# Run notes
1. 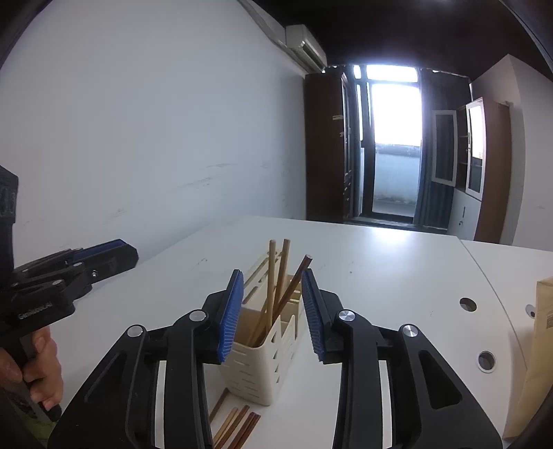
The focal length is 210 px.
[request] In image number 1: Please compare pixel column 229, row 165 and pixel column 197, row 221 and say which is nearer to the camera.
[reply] pixel column 197, row 221
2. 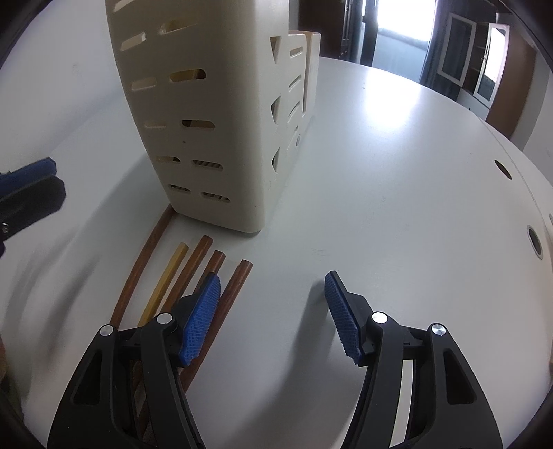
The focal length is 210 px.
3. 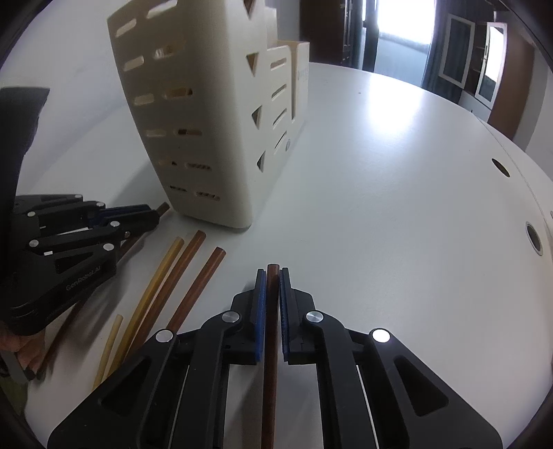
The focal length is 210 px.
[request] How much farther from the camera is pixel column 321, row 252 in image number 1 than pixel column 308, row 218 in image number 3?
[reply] 20.4 inches
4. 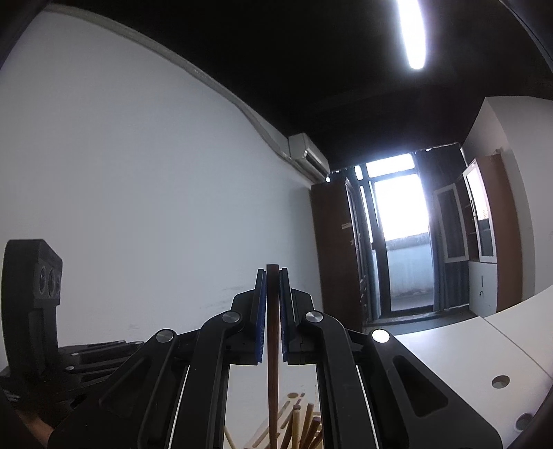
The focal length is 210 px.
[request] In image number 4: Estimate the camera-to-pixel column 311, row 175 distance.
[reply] 94.8 inches
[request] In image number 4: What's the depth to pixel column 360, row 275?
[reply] 81.8 inches
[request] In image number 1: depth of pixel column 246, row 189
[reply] 51.1 inches
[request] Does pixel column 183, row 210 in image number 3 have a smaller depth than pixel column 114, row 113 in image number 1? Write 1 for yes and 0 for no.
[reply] 1
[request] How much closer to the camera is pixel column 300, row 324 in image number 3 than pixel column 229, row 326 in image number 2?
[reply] 0.9 inches
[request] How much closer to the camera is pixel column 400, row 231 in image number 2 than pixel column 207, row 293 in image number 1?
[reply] 14.1 inches
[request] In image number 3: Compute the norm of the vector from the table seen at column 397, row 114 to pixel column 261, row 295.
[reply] 14.9 inches
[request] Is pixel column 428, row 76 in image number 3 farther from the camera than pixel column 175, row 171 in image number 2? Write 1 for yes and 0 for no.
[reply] 1
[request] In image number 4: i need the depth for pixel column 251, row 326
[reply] 3.0 inches
